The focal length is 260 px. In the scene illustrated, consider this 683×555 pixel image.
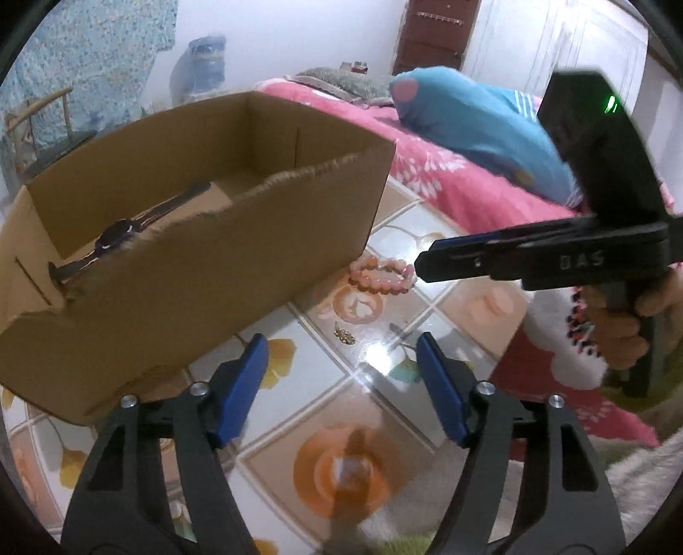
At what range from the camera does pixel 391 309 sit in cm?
21.4

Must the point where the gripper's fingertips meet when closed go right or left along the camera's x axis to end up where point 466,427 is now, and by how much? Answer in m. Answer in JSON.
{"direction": "right", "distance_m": 0.036}

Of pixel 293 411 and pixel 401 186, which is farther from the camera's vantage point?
pixel 401 186

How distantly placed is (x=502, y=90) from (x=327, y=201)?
0.97 metres

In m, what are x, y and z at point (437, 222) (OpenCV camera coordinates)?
(0.109, -0.058, 0.284)

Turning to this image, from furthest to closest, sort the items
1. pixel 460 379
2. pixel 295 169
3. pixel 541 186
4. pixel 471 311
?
pixel 541 186
pixel 295 169
pixel 471 311
pixel 460 379

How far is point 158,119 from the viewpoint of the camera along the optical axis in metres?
0.19

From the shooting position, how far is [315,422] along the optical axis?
0.475 ft

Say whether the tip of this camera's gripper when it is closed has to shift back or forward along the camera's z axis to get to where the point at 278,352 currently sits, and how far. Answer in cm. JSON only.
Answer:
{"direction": "forward", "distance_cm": 4.2}

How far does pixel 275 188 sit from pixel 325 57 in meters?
2.42

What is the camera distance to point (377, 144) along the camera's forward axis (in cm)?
17.8

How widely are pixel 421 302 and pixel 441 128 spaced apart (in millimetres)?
401

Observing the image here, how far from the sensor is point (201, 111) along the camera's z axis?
0.22 m

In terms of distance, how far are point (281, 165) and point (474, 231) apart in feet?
0.85

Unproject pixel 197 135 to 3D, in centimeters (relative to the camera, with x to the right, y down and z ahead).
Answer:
(-16.9, -16.0, 24.1)

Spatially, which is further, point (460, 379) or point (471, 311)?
point (471, 311)

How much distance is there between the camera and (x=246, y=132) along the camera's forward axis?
0.29 meters

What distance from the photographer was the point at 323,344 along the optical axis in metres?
0.18

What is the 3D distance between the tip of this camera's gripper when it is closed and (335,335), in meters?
0.06

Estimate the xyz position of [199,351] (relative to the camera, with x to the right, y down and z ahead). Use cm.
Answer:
(-9.7, 5.4, 15.3)

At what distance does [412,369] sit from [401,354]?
0.01m

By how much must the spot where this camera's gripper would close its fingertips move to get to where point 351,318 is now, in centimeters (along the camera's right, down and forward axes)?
(0.7, 0.1, 7.2)

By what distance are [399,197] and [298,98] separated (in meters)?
0.41

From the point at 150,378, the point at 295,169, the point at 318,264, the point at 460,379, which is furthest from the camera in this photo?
the point at 295,169

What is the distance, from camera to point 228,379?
0.08m

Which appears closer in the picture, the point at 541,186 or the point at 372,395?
the point at 372,395

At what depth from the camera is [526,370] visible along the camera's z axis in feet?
0.91
